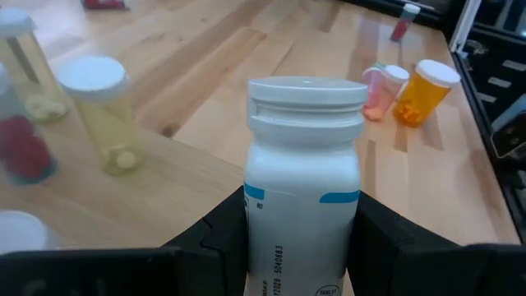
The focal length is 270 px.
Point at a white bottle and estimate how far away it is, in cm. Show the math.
Position in the image: (306, 119)
Edge pixels: (245, 185), (359, 189)
Apparent size = sqrt((359 - 245)**2 + (189 - 185)**2) = 114 px
Actual size ~ 3.3 cm
Distance from the camera = focal length * actual size / apparent size = 270 * 3.3 / 114 = 7.8 cm
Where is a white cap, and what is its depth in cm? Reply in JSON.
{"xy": [92, 77], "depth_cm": 11.5}
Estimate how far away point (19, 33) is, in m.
0.136
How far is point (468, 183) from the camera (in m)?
0.270
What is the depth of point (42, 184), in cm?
14.4
